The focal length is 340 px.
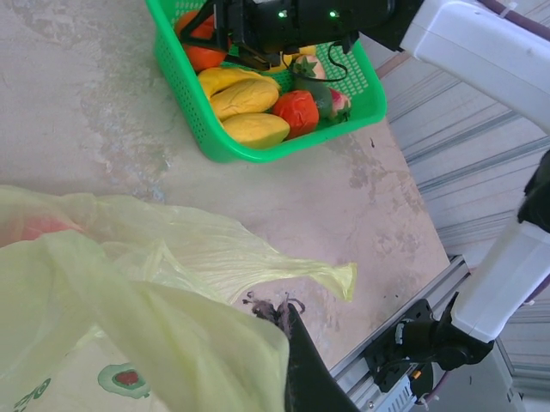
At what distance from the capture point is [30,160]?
13.24 inches

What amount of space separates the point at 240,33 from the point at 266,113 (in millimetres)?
124

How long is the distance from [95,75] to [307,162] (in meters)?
0.33

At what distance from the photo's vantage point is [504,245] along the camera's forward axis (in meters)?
0.38

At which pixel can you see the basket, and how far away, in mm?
(258, 155), 379 mm

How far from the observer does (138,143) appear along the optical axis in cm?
40.8

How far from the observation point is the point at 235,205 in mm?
460

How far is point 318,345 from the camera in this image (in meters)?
0.47

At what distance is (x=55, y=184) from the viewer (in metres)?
0.34

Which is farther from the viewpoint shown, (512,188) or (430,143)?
(430,143)

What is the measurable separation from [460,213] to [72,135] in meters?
0.76

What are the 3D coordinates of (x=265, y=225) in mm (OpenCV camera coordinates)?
(-8, 31, 480)

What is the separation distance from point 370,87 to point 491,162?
318 millimetres

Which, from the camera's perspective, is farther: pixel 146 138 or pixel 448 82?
pixel 448 82

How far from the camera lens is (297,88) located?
55.4cm

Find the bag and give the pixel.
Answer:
[172,257]

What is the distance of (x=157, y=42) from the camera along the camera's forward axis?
415mm

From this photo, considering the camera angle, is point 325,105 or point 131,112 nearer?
point 131,112

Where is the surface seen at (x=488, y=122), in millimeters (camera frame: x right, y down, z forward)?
(440, -166, 672)
